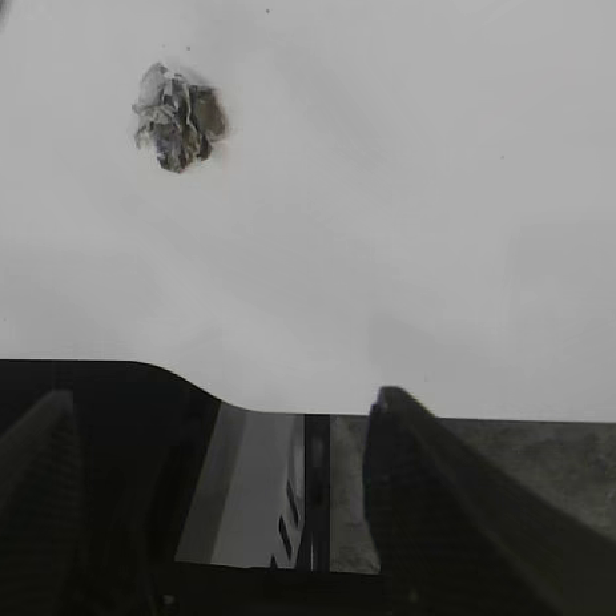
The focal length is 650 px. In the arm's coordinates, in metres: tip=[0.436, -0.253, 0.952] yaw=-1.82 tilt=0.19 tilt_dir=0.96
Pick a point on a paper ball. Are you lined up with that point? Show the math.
Paper ball: pixel (178, 117)
Where the gripper would land: (280, 197)
Gap right in the image ~ -0.038 m
Gap up in the image ~ 0.034 m
Image right, in the arm's axes = (cos(yaw), sin(yaw)) = (cos(-1.82), sin(-1.82)) = (-0.247, -0.969)
Image up, in the arm's axes = (-sin(yaw), cos(yaw)) = (0.969, -0.247)
Move = gap right * image right + gap up * image up = -0.038 * (-0.247, -0.969) + 0.034 * (0.969, -0.247) = (0.042, 0.028) m
Target = tip + move = (0.436, -0.253) + (0.042, 0.028) = (0.478, -0.225) m
Distance to move = sqrt(0.042**2 + 0.028**2) = 0.050 m
Lined up (within 0.02 m)? 0.050 >= 0.02, so no
